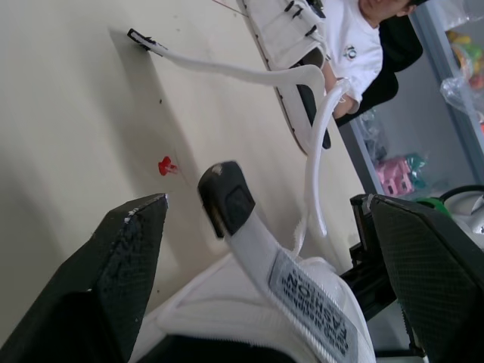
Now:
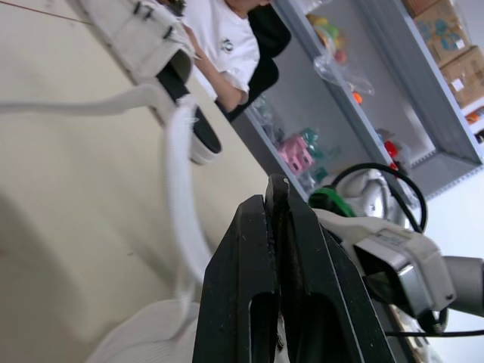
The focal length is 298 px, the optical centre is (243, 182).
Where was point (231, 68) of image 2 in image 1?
[348, 75]
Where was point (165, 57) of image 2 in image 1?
[303, 52]
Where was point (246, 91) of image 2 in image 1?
[358, 101]
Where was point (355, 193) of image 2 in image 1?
[466, 212]
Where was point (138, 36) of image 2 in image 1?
[284, 31]
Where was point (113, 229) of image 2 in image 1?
hidden
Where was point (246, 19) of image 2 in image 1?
[376, 28]
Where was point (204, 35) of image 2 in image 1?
[330, 39]
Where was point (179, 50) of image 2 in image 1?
[316, 48]
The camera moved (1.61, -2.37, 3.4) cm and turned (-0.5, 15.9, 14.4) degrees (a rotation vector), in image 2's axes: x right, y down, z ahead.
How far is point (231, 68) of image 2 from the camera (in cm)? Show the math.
Same point in image 1: (348, 75)
Lens distortion: small
Without the rotation = (348, 75) rotated by (0.5, -15.9, -14.4) degrees = (234, 65)
Shift in x = 234 − 231 = 3 px, too small to triangulate
Estimated depth ≈ 107.8 cm
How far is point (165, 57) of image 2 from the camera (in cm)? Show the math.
Same point in image 1: (303, 52)
Lens distortion: small
Without the rotation = (303, 52) rotated by (0.5, -15.9, -14.4) degrees = (186, 49)
Shift in x = 186 − 165 = 21 px
Pixels from centre = 186 − 243 = -57 px
Depth = (focal length × move right − pixels from centre × move ahead) ÷ shift = (298 × 1.61 − (-57) × 3.4) ÷ 21 = (479.78 − (-193.8)) ÷ 21 = 673.58 ÷ 21 = 32.1 cm
